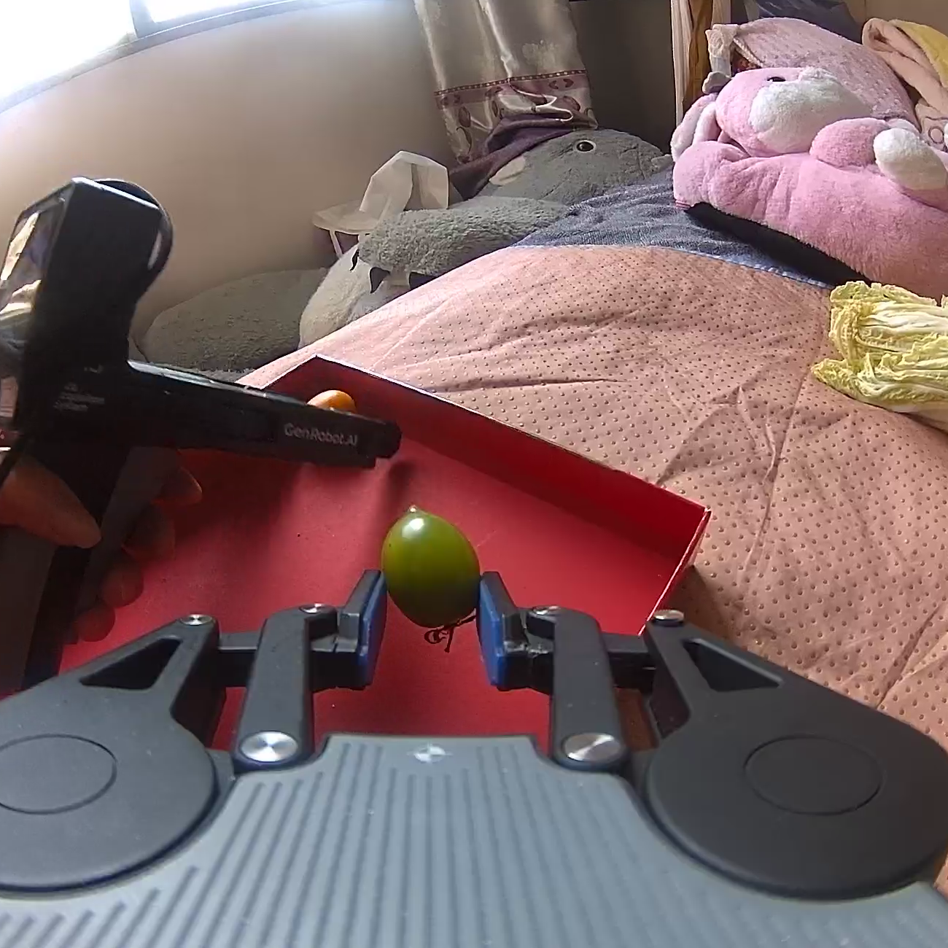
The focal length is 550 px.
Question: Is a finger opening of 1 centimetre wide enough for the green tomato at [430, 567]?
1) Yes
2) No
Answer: 2

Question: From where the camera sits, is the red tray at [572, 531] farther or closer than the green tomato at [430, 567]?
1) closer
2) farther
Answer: 2

